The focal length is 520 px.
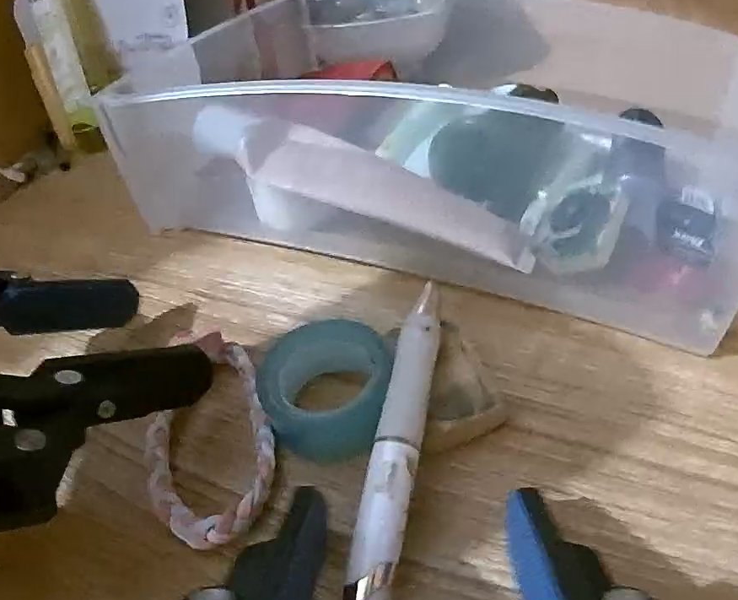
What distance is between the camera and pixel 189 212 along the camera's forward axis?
228 millimetres

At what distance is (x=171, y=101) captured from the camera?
0.177m

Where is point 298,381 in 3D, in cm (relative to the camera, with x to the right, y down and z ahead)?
(-2.1, 2.4, 15.2)

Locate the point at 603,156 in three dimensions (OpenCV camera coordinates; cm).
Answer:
(5.8, -3.8, 12.0)

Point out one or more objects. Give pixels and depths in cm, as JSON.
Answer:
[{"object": "pen", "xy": [376, 532], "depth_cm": 10.7}]

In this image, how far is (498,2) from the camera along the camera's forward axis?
0.239 meters

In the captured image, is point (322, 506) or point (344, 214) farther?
point (344, 214)

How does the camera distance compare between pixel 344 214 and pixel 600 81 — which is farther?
pixel 600 81

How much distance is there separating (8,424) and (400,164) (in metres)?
0.128

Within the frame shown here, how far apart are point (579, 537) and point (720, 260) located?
0.085 m

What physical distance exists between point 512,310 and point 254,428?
0.093 m

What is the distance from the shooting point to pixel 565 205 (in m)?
0.137

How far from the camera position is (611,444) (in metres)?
0.130

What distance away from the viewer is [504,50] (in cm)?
25.7

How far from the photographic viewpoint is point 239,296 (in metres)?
0.200

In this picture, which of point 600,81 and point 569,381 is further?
point 600,81

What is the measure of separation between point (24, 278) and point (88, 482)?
0.243ft

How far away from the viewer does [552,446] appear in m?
0.133
